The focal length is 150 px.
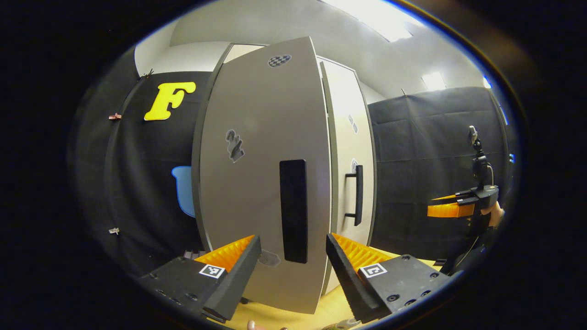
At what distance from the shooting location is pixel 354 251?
3.75 inches

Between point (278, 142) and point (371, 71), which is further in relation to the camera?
point (371, 71)

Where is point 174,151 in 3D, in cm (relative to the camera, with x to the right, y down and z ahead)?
(-59.6, -8.4, 55.9)

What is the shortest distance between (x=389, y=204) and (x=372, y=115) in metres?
0.856

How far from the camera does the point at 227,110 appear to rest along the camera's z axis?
25.3 cm

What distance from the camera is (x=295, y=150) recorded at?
20.2 centimetres

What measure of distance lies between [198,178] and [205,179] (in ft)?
0.067

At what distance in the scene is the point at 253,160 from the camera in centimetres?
22.4

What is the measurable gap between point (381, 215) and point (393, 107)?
1015 mm

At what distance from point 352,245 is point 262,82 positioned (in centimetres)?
30.6

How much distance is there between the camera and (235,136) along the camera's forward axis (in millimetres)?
240

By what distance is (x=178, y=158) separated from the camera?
0.573m

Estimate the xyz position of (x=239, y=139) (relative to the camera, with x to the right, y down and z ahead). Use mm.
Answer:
(-92, -54, 237)

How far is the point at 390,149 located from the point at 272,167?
111.7 centimetres

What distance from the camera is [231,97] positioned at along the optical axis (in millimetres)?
253

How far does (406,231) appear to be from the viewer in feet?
2.592

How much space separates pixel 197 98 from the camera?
2.065 feet

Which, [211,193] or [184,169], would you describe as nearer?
[211,193]

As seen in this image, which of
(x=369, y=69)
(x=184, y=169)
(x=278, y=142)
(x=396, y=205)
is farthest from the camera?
(x=369, y=69)

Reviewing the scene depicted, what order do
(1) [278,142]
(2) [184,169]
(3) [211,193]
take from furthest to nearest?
(2) [184,169] → (3) [211,193] → (1) [278,142]

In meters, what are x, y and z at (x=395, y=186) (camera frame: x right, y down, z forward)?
(0.791, 0.173, 0.927)

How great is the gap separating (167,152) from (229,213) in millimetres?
618
